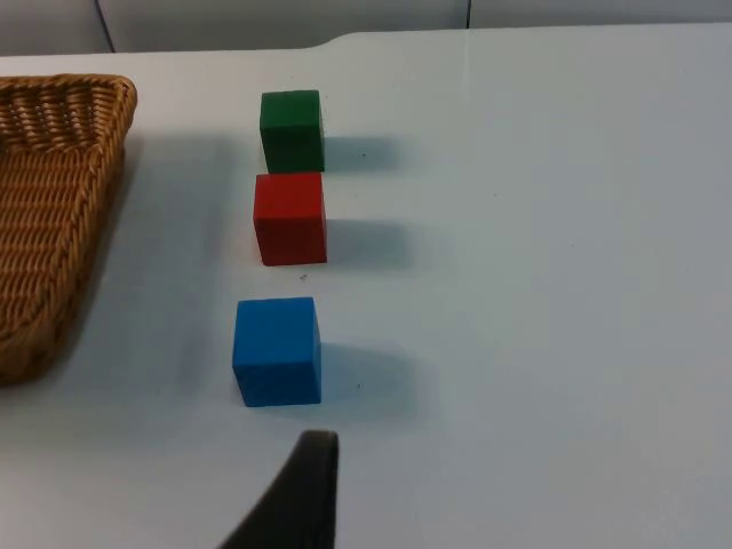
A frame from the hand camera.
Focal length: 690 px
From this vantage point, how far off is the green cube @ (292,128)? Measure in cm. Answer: 56.6 cm
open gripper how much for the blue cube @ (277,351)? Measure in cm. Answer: 5.2 cm
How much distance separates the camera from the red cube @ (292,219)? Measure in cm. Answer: 49.3 cm
